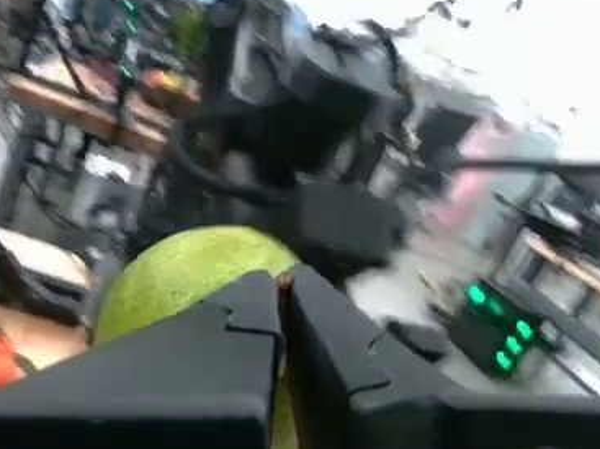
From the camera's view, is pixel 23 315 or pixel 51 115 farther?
pixel 51 115

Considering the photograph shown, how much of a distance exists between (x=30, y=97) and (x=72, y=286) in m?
1.215

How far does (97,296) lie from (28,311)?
82mm

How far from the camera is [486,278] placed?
3.708 metres

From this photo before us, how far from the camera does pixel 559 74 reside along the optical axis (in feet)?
15.582

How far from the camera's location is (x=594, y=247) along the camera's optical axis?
12.183 ft

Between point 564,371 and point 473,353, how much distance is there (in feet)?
1.874

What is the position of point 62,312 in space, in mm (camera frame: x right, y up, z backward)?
(-277, -104, -579)

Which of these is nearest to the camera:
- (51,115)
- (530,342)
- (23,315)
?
(23,315)

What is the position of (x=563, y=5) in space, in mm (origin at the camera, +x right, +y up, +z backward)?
(2105, 1785, -4618)

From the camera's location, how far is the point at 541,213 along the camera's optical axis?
154.03 inches

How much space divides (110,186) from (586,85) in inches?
156.43

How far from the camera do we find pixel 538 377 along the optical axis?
3639 mm

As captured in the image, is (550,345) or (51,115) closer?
(51,115)

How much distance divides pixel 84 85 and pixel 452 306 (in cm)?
314.4

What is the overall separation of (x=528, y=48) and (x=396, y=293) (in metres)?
2.494

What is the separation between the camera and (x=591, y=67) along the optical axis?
15.261 feet

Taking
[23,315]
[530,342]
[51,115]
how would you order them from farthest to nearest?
[530,342] → [51,115] → [23,315]

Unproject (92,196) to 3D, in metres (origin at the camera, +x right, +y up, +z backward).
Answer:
(-1.103, 0.147, -2.652)

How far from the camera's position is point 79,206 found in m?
2.510

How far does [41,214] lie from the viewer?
219.7cm

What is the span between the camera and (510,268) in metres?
3.855
